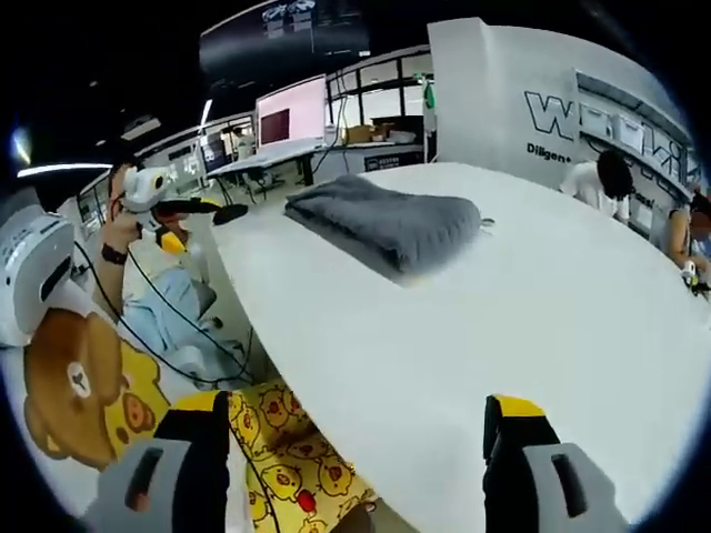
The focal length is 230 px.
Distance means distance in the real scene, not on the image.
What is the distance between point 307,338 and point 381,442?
10.6cm

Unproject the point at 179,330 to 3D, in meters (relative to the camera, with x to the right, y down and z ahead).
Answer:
(-0.554, 0.144, 0.571)

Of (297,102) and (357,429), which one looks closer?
(357,429)

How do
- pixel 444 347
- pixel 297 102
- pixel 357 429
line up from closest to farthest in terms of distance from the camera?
pixel 357 429 → pixel 444 347 → pixel 297 102

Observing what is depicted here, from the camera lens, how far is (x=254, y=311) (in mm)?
224

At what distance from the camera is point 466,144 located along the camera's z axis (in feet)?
7.29

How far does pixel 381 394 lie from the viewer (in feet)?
0.48

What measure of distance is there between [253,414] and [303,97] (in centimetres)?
89.2

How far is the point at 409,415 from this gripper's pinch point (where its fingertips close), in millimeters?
37

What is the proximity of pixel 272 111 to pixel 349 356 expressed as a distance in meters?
0.89

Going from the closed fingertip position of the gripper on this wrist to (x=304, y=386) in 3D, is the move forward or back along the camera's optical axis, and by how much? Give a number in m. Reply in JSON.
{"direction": "forward", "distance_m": 0.026}

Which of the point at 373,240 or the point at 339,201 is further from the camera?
the point at 339,201

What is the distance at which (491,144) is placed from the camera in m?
1.99

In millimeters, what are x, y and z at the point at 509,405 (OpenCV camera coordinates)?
(68, 54, 77)

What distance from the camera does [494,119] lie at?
70.36 inches

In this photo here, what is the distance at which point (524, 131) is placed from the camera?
1.60 meters

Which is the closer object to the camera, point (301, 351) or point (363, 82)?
point (301, 351)

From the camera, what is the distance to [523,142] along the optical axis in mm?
1685

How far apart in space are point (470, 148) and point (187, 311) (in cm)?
302.2

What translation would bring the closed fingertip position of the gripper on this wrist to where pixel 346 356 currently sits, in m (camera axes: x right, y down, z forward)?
(-0.019, 0.000, 0.046)

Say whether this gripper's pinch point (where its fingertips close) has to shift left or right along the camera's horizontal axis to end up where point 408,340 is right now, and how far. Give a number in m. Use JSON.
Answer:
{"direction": "right", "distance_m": 0.030}

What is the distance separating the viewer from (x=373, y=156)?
2.14 m

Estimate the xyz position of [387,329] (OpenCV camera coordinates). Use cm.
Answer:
(2.6, 3.8, 19.3)

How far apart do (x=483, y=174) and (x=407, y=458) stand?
1002 millimetres

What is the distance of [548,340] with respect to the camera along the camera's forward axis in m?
0.15

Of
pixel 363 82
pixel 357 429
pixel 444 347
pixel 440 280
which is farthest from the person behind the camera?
pixel 363 82

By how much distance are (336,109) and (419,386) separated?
5.68m
